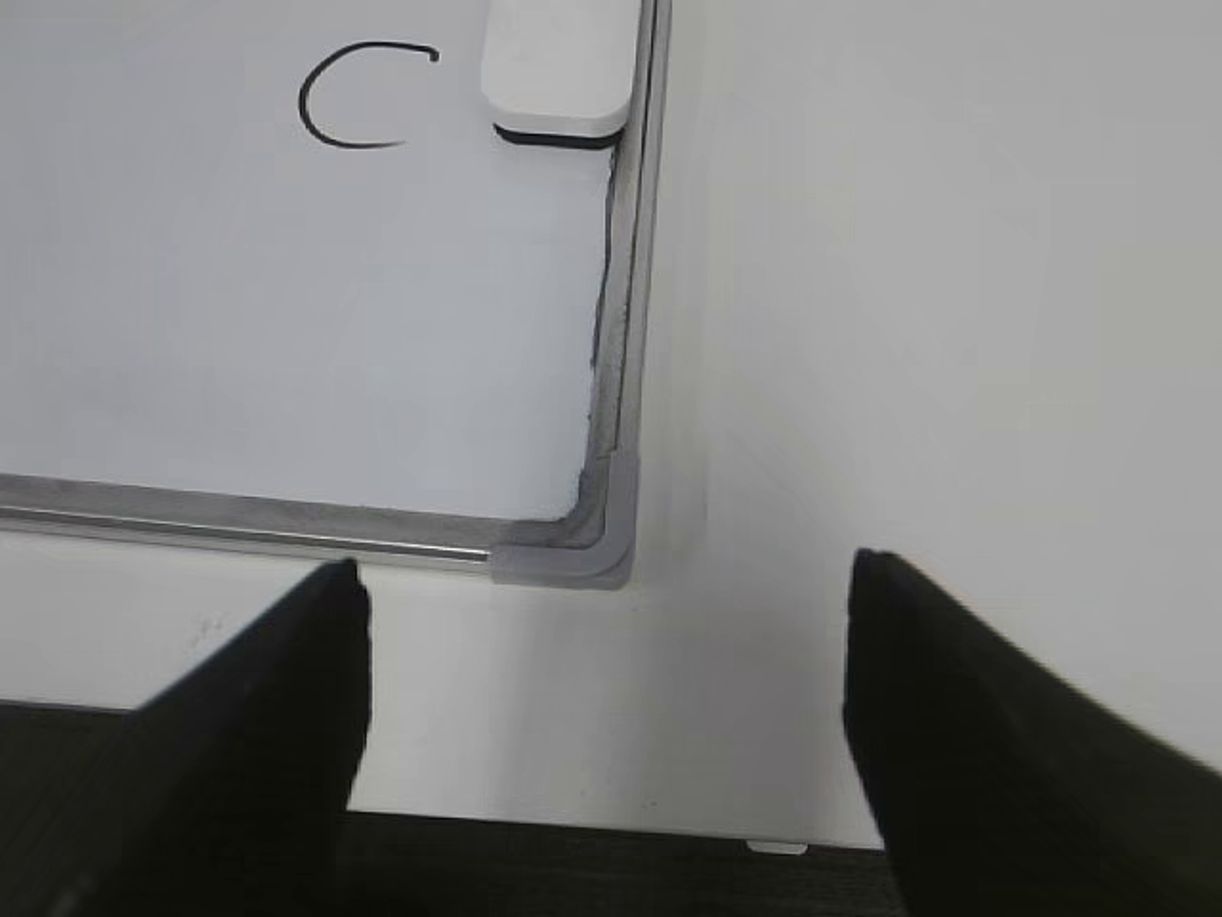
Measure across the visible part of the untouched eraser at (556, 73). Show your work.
Actual size ≈ 6.1 cm
Opposite edges: (482, 73), (634, 73)
Size in pixels = 634 - 482 = 152 px
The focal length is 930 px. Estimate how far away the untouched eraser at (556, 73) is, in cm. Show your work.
Distance from the camera = focal length * actual size / size in pixels = 930 * 6.1 / 152 = 37.3 cm
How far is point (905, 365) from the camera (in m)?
0.36
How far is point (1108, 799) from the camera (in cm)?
7.0
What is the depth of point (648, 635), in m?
0.31
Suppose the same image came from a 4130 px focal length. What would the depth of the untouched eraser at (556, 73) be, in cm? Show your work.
Distance from the camera = focal length * actual size / size in pixels = 4130 * 6.1 / 152 = 165.7 cm
